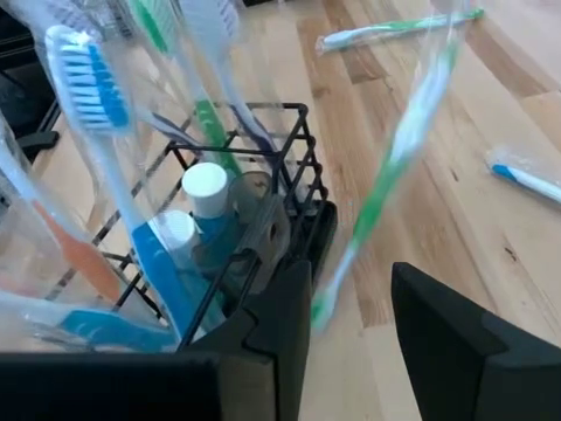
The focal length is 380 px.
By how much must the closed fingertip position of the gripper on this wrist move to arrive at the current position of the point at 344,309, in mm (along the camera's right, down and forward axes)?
(20, 43, 128)

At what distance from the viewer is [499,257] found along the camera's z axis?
229 millimetres

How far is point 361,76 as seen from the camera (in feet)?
1.309

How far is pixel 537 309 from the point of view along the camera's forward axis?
20.3cm

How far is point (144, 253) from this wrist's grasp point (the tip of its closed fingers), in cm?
7.8

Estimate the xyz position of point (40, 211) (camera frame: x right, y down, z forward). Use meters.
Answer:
(-0.091, 0.000, 0.153)

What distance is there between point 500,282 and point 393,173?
0.117 meters

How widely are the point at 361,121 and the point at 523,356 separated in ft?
1.046

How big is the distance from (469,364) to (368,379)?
0.536 ft

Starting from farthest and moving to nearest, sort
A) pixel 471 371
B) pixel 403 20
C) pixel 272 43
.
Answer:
pixel 272 43 > pixel 403 20 > pixel 471 371

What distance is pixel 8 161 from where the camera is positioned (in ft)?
0.476

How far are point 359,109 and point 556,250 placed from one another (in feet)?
0.693

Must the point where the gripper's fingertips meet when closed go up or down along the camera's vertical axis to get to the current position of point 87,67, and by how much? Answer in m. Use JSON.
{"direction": "up", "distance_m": 0.055}

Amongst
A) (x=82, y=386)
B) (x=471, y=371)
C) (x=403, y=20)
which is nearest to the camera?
(x=82, y=386)

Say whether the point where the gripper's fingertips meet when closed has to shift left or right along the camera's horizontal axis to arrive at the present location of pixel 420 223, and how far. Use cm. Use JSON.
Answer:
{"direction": "right", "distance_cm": 7.9}

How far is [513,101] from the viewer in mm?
317

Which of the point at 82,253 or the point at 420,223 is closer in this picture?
the point at 82,253

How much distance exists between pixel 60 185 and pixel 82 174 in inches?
0.91

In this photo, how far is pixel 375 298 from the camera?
0.770 ft

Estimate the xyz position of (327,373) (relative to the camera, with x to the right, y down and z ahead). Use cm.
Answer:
(2.7, 9.3, 21.4)

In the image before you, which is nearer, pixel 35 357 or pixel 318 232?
pixel 35 357

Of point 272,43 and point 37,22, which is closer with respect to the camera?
point 37,22

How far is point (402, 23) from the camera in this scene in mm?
442

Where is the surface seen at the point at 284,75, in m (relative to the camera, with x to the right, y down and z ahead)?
(0.006, -0.156, 0.439)

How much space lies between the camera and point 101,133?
10.9 cm

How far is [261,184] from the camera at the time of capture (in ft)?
0.654

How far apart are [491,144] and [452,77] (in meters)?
0.103
